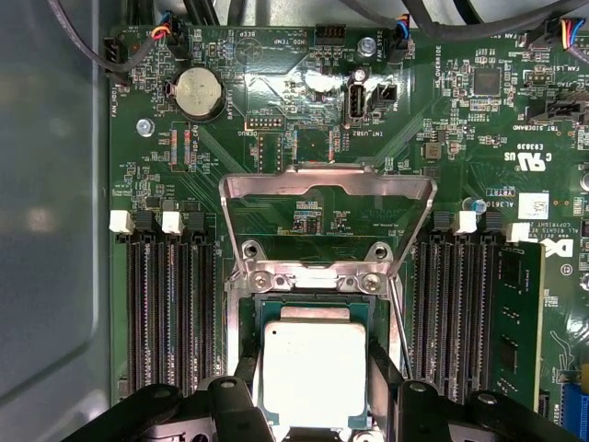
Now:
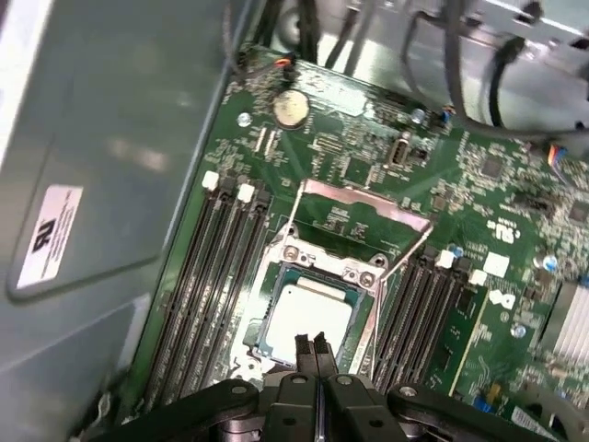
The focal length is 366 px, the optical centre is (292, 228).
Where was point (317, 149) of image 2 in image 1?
[251, 134]
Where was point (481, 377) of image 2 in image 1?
[562, 356]
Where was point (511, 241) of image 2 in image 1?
[542, 169]
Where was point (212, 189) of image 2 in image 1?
[129, 231]
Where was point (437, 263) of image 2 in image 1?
[457, 231]
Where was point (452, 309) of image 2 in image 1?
[496, 284]
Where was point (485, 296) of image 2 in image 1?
[541, 257]
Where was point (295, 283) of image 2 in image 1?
[279, 317]
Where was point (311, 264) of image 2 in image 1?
[292, 286]
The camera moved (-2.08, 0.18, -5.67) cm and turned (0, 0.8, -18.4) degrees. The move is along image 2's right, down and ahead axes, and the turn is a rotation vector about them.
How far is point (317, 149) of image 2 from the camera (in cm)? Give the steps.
Match in image 1: (251, 134)
Lens distortion: small
Without the rotation = (251, 134) rotated by (0, -0.8, 18.4) degrees = (278, 125)
Disparity in x = 278 - 317 = -39 px
Pixels from centre = 278 - 292 = -14 px
Depth = (focal length * move right - pixels from centre * move ahead) / disparity = (366 * (-2.08) - (-14) * (-5.67)) / (-39) = (-761.28 - 79.38) / (-39) = -840.66 / (-39) = 21.6 cm
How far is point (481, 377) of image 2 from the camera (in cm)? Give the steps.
Match in image 1: (562, 356)
Lens distortion: small
Without the rotation = (562, 356) rotated by (0, -0.8, 18.4) degrees = (501, 432)
Disparity in y = 432 - 377 = 55 px
Pixels from centre = 432 - 228 = 204 px
Depth = (focal length * move down - pixels from centre * move ahead) / disparity = (366 * 0.18 - 204 * (-5.67)) / 55 = (65.88 - (-1156.68)) / 55 = 1222.56 / 55 = 22.2 cm
